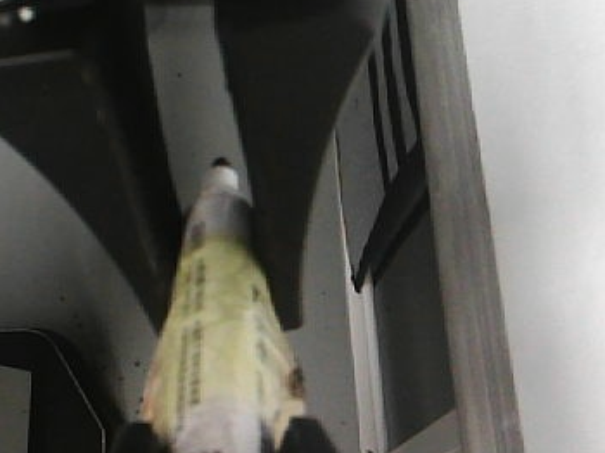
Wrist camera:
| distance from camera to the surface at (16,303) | 1.11 m. |
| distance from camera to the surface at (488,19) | 0.31 m. |
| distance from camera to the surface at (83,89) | 0.12 m. |
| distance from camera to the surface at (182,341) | 0.12 m. |
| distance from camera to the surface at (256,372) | 0.12 m. |
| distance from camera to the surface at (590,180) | 0.27 m. |
